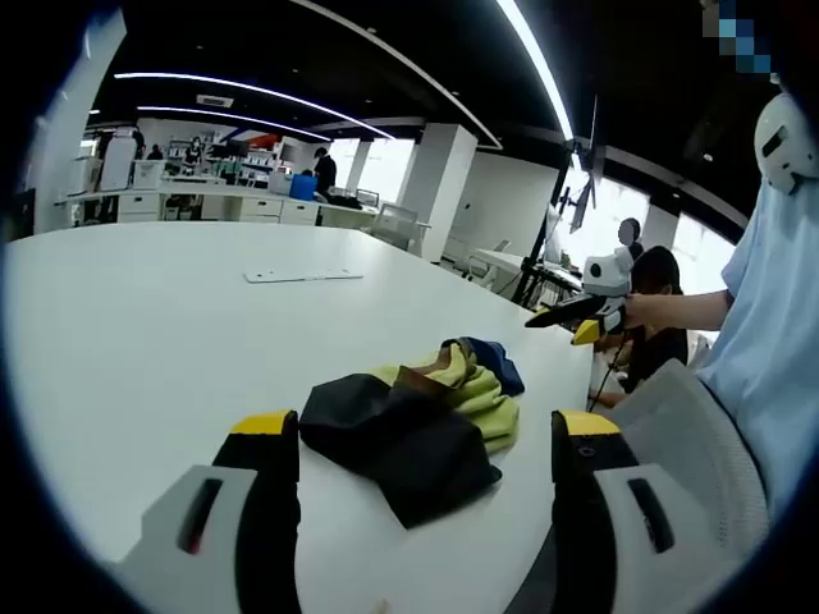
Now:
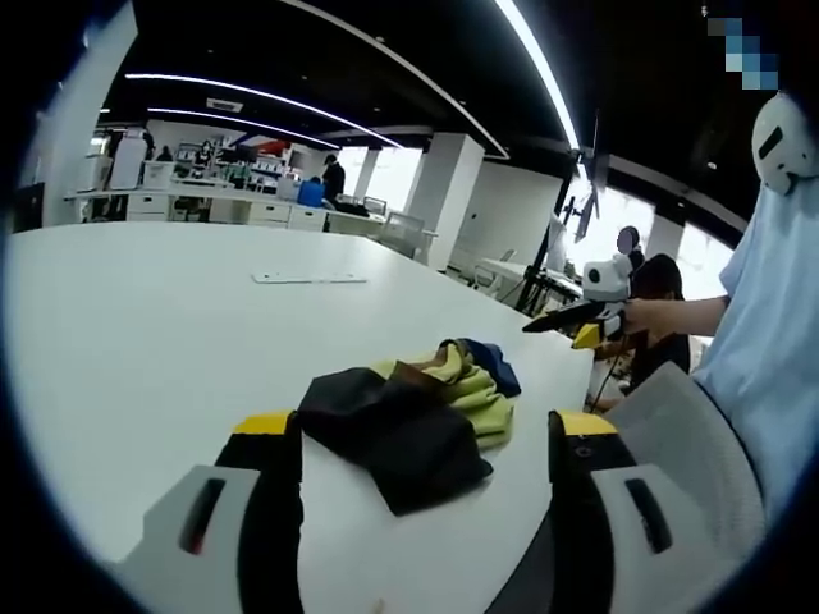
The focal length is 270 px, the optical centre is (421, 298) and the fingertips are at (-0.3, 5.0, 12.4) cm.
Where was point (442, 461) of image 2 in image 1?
[450, 471]
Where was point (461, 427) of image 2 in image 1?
[468, 433]
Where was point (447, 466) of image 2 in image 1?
[455, 475]
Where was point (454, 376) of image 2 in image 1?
[460, 380]
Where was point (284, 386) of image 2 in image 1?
[284, 386]
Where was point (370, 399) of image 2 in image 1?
[375, 410]
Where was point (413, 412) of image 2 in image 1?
[420, 421]
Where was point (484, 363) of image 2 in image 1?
[488, 363]
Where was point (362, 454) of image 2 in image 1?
[368, 467]
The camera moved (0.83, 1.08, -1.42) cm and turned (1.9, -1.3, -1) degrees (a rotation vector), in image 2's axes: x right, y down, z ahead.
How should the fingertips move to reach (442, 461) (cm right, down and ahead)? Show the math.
In image 1: (450, 471)
Lens distortion: too large to triangulate
Depth by eye ≈ 19.5 cm
Right of the camera ≈ 1.7 cm
Down from the camera ≈ 13.5 cm
From the fingertips = (right, down, depth) − fingertips = (1.7, 13.5, 19.5) − (-0.3, 5.0, 12.4) = (2.0, 8.5, 7.1) cm
Between the fingers? no
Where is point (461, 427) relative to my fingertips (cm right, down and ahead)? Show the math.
In image 1: (468, 433)
Lens distortion: too large to triangulate
Depth by eye ≈ 22.5 cm
Right of the camera ≈ 3.6 cm
Down from the camera ≈ 11.8 cm
From the fingertips = (right, down, depth) − fingertips = (3.6, 11.8, 22.5) − (-0.3, 5.0, 12.4) = (3.9, 6.8, 10.1) cm
Between the fingers? no
